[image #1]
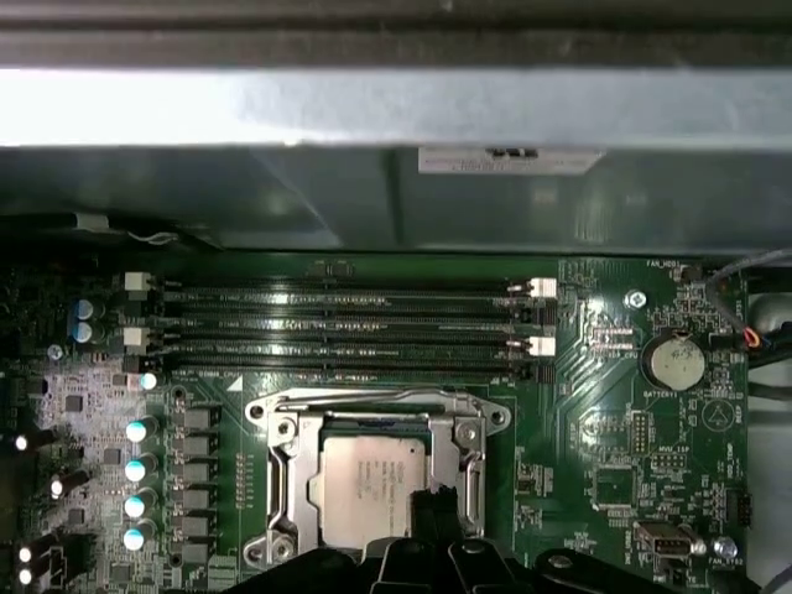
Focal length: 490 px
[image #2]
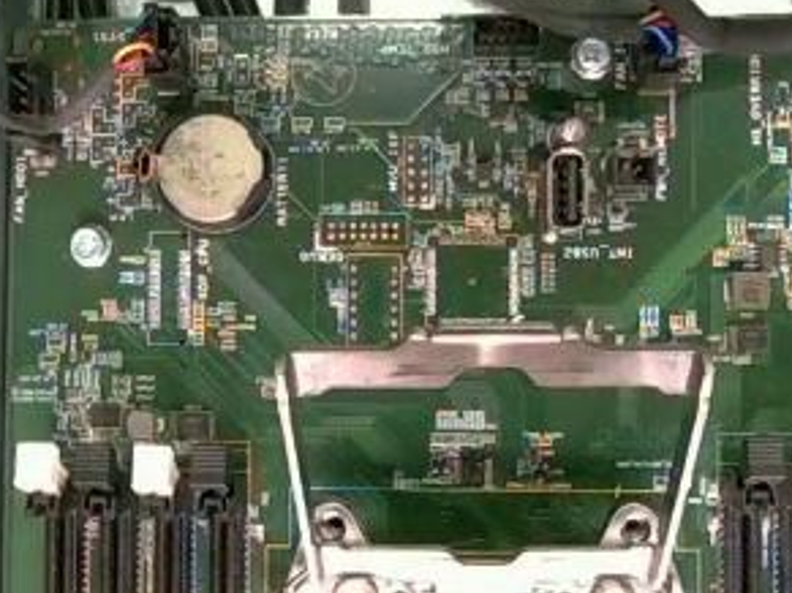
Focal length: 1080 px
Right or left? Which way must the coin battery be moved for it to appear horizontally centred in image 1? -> Left
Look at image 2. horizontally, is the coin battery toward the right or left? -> Left
